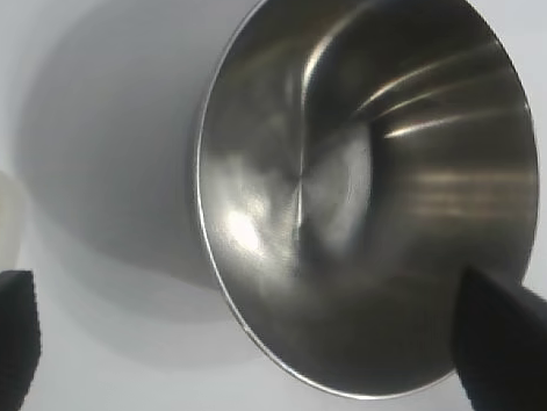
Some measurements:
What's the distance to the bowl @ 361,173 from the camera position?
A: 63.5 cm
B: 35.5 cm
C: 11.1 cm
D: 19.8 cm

B: 35.5 cm

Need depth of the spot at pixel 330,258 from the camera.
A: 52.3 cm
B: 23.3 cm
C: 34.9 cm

C: 34.9 cm

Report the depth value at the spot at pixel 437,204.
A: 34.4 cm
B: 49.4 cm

A: 34.4 cm

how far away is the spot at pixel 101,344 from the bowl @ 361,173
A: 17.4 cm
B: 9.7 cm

A: 17.4 cm

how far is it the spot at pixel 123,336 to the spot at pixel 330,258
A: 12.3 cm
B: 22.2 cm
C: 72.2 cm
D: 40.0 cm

A: 12.3 cm

